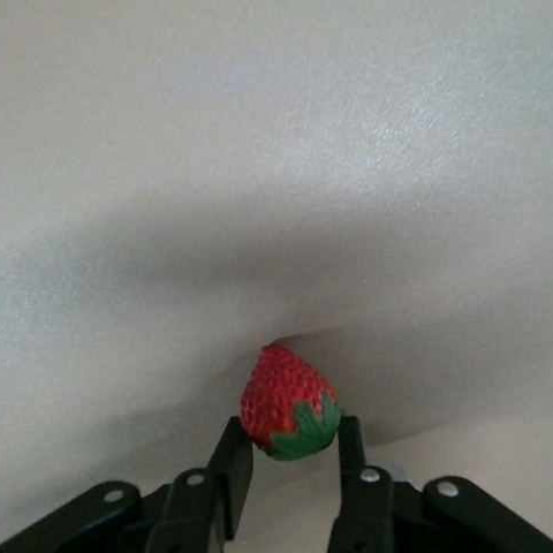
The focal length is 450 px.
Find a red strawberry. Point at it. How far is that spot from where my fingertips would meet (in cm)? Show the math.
Where the fingertips would meet: at (293, 440), depth ≈ 16.4 cm
Red strawberry: at (290, 415), depth ≈ 13.1 cm
Ahead = object depth - fingertip depth = 13.1 - 16.4 = -3.3 cm
Right of the fingertips ≈ 0.1 cm
Down from the fingertips ≈ -2.0 cm
Straight-line distance = sqrt(ahead^2 + right^2 + down^2) = sqrt((-3.3)^2 + 0.1^2 + (-2.0)^2) = 3.9 cm
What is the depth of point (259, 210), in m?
0.145
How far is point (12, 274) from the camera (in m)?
0.147
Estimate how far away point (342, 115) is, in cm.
14.0
